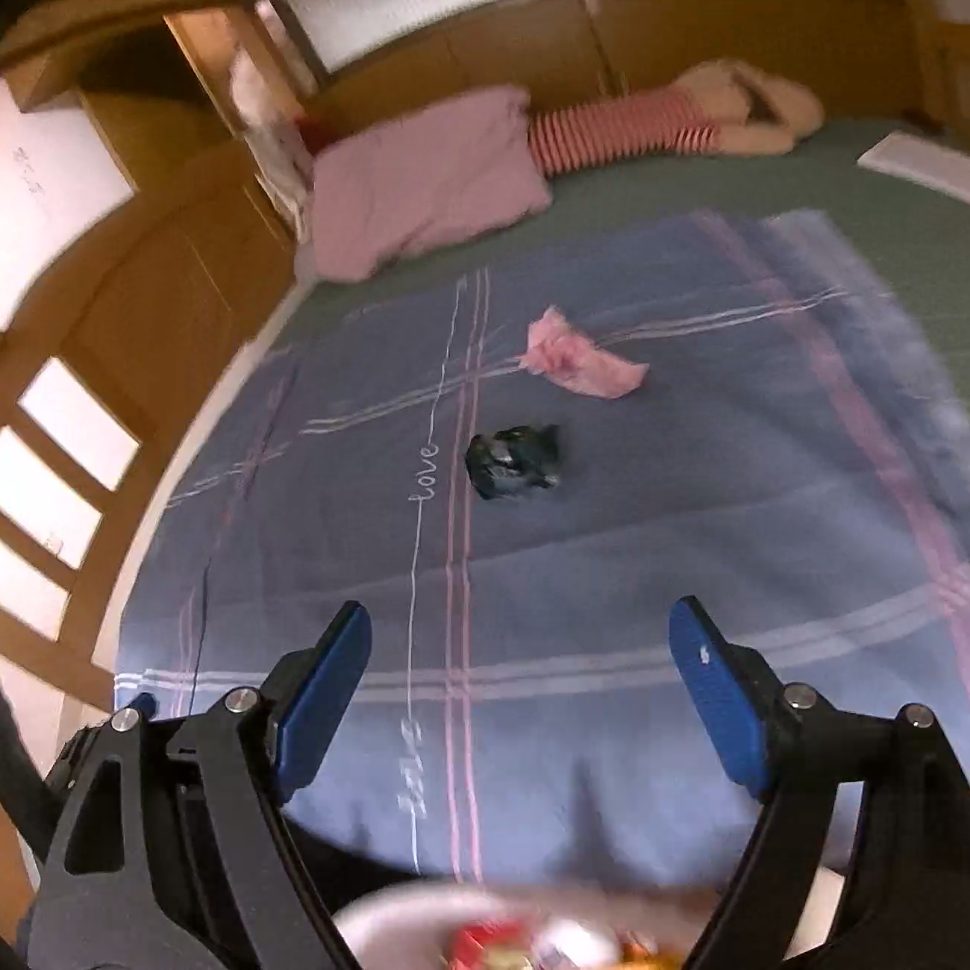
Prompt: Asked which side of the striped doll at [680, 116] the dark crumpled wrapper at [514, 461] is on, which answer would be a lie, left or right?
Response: right

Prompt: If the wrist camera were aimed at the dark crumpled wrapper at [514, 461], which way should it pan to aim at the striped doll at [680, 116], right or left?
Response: right

